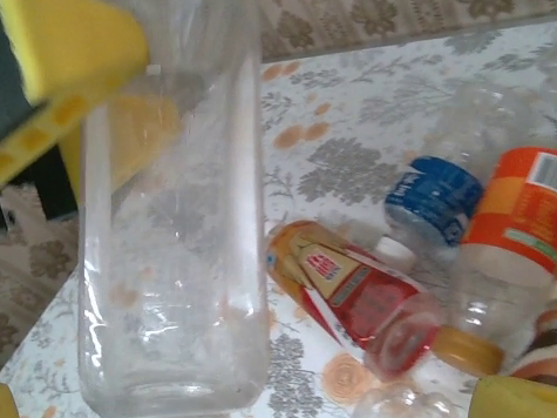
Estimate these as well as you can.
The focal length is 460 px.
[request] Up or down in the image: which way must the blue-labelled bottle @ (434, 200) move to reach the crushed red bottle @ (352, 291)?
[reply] down
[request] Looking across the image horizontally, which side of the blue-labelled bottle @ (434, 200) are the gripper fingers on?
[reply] left
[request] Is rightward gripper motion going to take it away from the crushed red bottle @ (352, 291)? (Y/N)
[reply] N.
